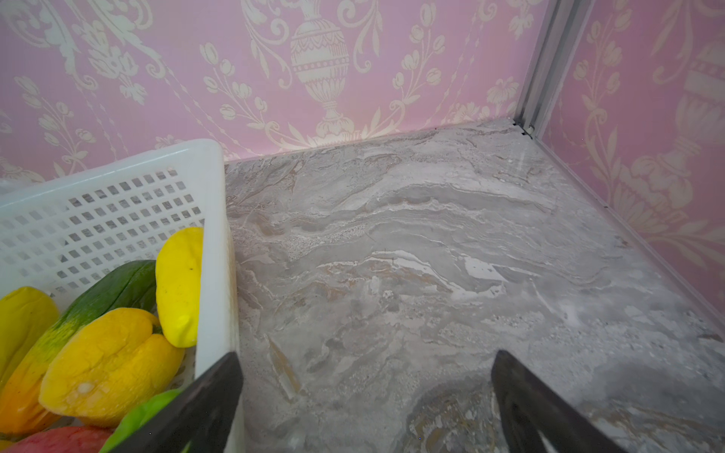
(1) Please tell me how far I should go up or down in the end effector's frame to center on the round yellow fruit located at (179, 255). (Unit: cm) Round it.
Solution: down by 3
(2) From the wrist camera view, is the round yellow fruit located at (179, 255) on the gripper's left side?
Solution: yes
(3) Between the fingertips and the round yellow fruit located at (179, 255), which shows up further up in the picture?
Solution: the round yellow fruit located at (179, 255)
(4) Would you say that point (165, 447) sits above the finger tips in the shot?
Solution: no
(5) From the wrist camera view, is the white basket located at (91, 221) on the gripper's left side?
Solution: yes
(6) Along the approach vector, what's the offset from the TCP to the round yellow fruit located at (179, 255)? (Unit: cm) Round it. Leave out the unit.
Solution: 11
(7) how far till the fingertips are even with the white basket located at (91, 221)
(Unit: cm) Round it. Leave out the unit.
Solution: 15
